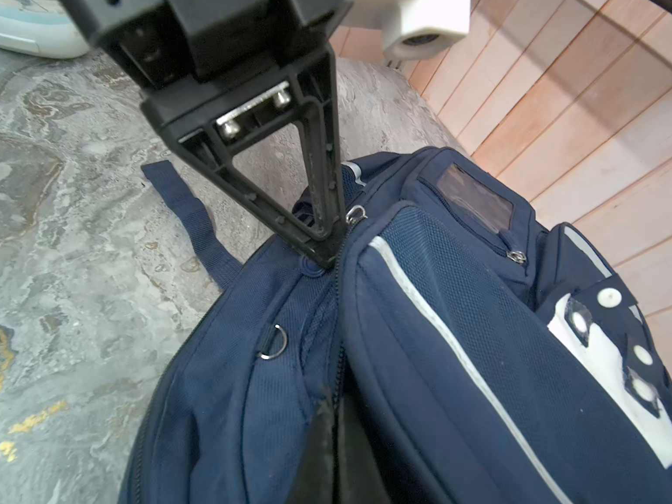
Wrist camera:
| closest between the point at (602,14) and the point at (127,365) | the point at (127,365) |
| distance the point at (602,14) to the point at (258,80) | 22 in |
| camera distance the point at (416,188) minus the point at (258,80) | 5 in |
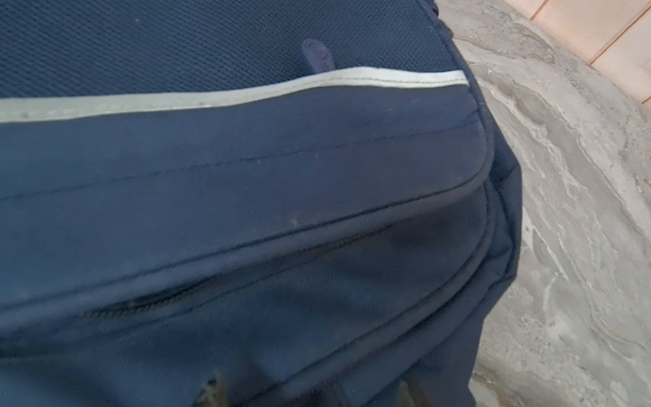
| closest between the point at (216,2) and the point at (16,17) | the point at (16,17) |
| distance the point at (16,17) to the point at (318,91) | 4 in |
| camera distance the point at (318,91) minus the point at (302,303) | 1 in |
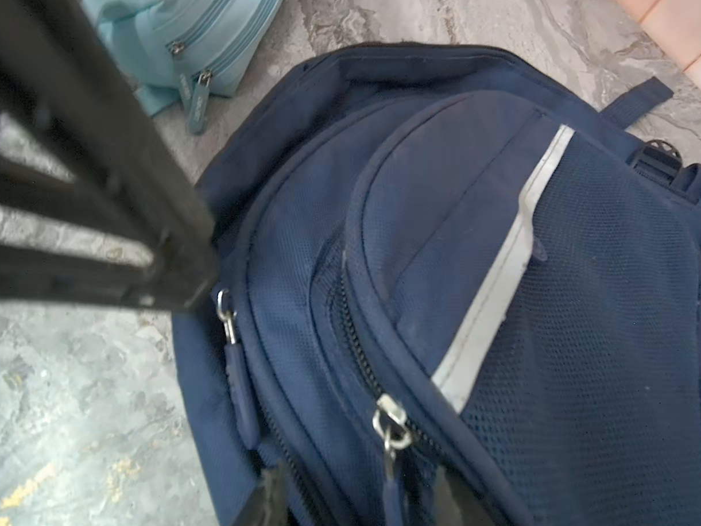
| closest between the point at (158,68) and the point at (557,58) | the point at (158,68) |
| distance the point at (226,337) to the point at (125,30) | 9 in |
